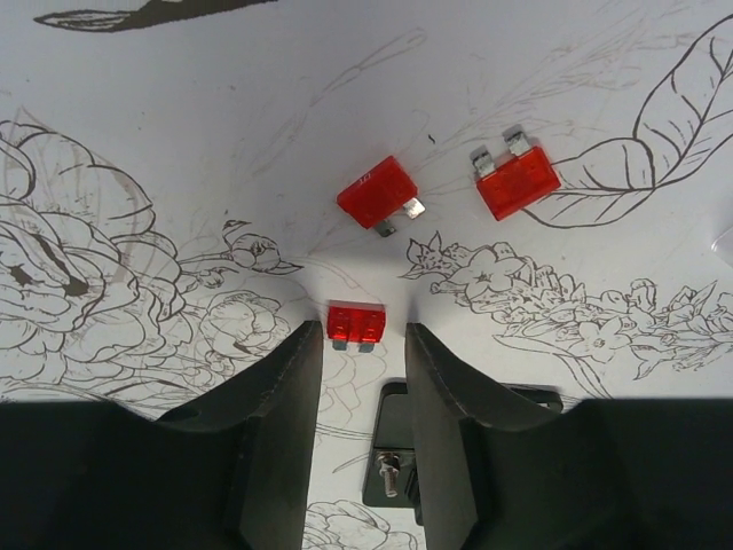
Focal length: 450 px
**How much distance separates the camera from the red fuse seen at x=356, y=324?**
Roughly 0.148m from the viewpoint.

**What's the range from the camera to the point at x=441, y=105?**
I'd say 0.109m.

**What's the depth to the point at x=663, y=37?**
Somewhere near 0.101m.

